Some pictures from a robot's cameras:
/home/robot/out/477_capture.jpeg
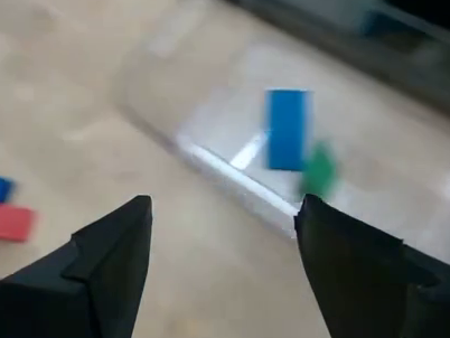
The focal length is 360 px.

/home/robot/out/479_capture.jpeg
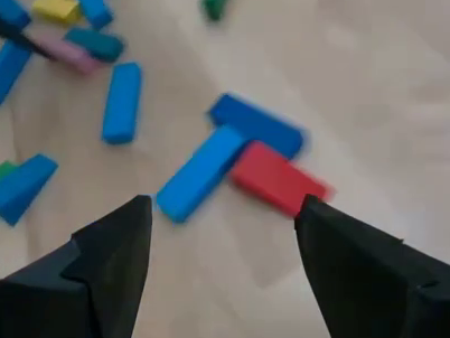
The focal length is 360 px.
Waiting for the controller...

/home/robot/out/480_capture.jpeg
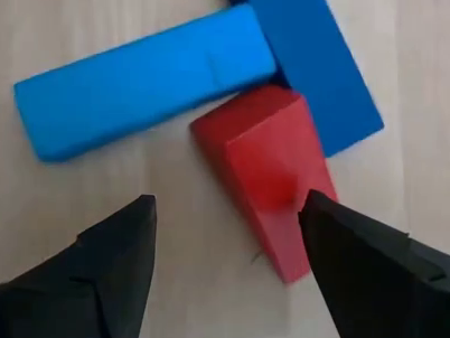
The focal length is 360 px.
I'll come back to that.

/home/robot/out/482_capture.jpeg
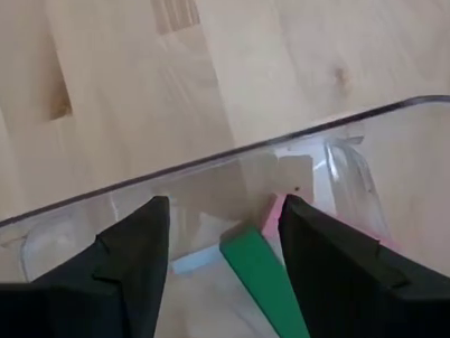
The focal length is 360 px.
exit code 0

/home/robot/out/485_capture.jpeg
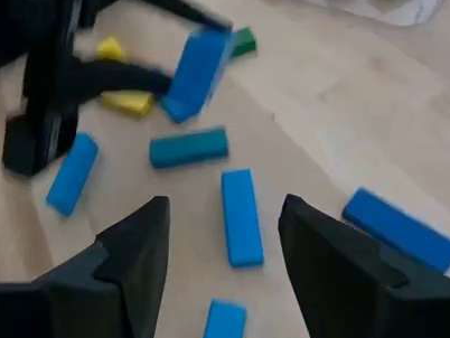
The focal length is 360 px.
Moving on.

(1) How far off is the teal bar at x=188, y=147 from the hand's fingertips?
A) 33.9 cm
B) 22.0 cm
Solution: B)
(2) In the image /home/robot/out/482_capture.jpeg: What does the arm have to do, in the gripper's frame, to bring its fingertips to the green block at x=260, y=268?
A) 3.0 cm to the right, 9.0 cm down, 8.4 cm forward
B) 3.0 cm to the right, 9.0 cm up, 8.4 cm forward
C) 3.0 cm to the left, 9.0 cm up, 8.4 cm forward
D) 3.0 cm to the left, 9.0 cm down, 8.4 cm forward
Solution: A)
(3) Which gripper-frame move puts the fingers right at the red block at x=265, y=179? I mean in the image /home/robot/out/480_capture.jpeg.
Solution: 1.0 cm to the right, 1.0 cm up, 0.1 cm back.
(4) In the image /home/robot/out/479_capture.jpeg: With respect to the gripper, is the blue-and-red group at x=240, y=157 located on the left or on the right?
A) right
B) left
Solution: A)
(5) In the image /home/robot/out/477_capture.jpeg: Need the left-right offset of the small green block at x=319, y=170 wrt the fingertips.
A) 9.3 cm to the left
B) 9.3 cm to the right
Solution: B)
